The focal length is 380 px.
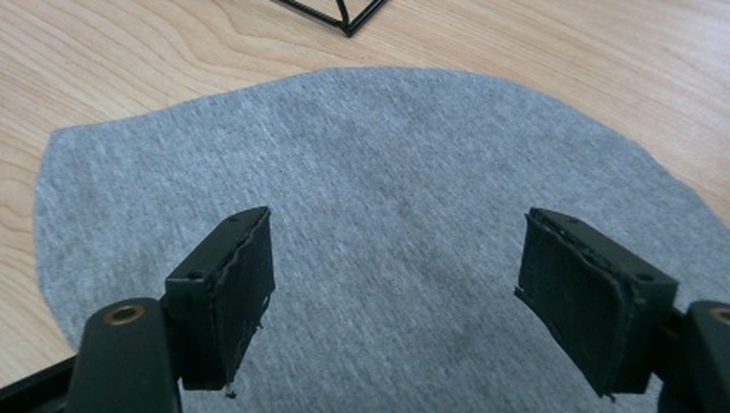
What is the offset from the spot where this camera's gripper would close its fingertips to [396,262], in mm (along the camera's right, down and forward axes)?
(3, 14, 22)

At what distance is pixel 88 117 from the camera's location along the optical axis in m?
0.164

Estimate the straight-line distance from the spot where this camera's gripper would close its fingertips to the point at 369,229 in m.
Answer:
0.028

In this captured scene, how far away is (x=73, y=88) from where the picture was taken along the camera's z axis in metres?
0.171

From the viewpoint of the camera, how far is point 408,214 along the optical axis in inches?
5.57

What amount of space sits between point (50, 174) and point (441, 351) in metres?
0.152

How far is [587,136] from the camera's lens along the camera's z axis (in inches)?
6.18

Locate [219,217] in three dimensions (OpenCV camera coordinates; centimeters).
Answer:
(-5.4, 0.4, 13.9)

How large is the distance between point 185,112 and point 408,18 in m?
0.122

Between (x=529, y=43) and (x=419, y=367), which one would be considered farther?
(x=529, y=43)

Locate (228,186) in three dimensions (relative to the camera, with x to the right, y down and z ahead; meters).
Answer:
(-0.053, -0.008, 0.145)

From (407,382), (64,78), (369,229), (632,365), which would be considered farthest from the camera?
(64,78)

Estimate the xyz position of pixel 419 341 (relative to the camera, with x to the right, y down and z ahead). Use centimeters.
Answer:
(1.8, 4.4, 12.2)

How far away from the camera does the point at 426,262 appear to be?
134 mm

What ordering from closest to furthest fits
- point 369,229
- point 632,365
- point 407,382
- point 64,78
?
point 632,365
point 407,382
point 369,229
point 64,78

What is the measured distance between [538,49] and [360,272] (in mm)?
147

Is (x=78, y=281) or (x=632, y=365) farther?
(x=78, y=281)

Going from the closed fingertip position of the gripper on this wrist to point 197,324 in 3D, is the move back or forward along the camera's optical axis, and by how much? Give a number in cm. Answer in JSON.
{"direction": "back", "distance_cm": 4.8}

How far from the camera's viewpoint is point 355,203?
143 millimetres

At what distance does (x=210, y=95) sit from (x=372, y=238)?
96 millimetres

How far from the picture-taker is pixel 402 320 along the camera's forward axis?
0.125 meters

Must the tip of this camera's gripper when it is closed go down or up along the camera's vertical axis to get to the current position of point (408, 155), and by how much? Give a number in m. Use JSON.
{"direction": "up", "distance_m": 0.027}

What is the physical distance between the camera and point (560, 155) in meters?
0.153

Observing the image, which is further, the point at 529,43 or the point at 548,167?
the point at 529,43

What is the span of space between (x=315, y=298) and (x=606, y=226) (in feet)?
0.364

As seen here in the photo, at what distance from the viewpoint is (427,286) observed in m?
0.130

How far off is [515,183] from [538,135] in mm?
26
